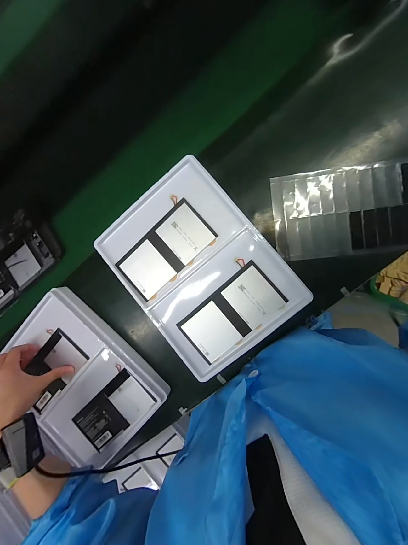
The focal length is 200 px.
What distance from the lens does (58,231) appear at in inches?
17.77

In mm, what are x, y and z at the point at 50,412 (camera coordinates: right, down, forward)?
(-327, 297, 423)

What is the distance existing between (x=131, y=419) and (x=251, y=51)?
0.793 metres

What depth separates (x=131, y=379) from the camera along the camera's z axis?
39.6 centimetres

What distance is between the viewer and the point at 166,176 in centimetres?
34.9

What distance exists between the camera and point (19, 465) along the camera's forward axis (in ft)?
0.894

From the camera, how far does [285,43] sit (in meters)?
0.391

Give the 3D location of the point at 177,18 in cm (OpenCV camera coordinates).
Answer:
(-5.3, -50.4, 39.6)

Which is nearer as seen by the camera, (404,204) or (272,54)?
(404,204)

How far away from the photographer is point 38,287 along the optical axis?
0.446 meters

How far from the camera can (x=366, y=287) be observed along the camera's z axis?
1.616 ft

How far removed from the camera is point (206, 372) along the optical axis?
1.147 ft

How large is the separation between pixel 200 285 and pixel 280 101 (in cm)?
36.0

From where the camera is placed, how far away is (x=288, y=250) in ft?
1.260

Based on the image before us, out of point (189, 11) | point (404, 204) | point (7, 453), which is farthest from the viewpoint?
point (189, 11)

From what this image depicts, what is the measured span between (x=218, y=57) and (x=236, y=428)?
66.3cm

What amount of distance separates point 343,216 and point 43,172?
635 millimetres

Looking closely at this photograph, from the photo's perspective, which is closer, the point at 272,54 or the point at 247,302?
the point at 247,302

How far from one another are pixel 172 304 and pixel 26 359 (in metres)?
0.347

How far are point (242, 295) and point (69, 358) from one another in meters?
0.380

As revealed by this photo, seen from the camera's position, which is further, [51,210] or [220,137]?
[51,210]

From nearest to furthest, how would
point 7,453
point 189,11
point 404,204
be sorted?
point 7,453
point 404,204
point 189,11

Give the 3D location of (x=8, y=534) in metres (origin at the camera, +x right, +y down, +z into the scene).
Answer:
(-0.313, 0.418, 0.319)
